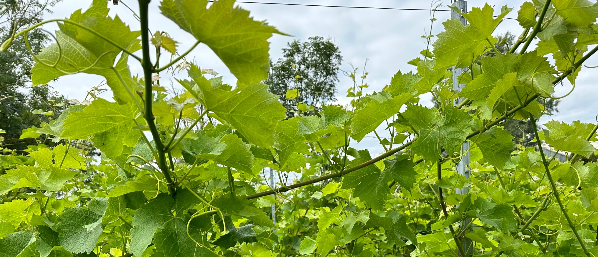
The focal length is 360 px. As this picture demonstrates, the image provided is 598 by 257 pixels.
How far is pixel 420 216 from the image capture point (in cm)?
212

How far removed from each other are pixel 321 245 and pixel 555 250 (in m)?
0.77

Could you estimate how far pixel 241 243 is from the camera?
76 centimetres

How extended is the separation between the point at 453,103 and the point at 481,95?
310 mm

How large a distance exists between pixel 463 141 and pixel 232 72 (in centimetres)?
48

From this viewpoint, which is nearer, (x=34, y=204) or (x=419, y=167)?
(x=34, y=204)

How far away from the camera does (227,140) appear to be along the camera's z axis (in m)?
0.62

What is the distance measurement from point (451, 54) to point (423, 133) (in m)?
0.22

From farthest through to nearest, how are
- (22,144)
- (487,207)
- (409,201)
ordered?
(22,144)
(409,201)
(487,207)

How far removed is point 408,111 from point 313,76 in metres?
10.5

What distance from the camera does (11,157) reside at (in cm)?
197

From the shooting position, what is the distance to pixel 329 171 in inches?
83.4

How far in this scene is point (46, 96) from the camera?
1134 centimetres

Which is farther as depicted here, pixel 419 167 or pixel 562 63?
pixel 419 167

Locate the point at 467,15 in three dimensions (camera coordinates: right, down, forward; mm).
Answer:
(348, -233, 743)

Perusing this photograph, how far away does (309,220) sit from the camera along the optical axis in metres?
2.15

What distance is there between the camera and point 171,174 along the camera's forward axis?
0.60m

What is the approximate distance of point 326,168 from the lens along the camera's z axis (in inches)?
94.0

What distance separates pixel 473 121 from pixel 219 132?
1.88 ft

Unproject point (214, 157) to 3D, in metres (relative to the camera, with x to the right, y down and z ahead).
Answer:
(-0.14, 0.05, 0.58)

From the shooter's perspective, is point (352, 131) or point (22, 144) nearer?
point (352, 131)

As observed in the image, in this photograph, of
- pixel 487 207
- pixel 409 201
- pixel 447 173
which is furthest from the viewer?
pixel 409 201

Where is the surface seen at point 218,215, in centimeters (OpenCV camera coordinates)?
(-16, 17, 70)
